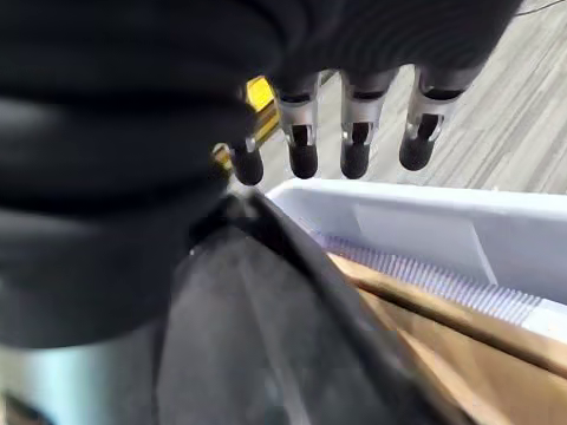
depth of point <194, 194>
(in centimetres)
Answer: 7 cm
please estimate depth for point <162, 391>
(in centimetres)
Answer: 13 cm
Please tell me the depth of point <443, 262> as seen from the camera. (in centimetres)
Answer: 30 cm
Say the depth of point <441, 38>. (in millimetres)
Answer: 81 mm
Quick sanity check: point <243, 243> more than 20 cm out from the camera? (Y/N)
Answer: N
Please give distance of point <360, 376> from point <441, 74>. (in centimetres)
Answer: 10 cm
